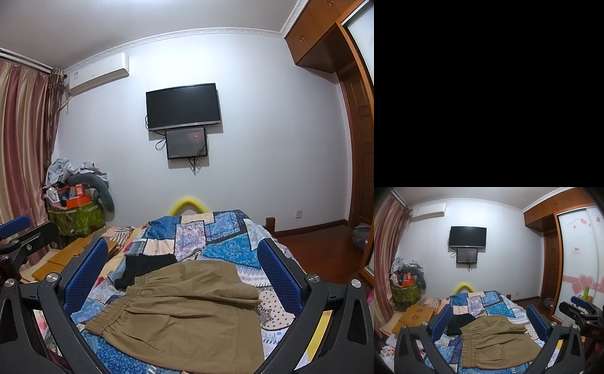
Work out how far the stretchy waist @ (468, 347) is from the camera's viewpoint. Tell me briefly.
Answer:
Somewhere near 0.28m.
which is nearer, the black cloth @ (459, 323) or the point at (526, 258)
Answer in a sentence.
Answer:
The black cloth @ (459, 323) is nearer the lens.
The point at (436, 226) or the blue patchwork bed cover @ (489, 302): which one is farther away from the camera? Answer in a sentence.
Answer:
The point at (436, 226) is the more distant one.
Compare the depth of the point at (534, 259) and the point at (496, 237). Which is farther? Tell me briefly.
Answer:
the point at (534, 259)
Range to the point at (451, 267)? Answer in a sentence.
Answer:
I'd say 1.61m.
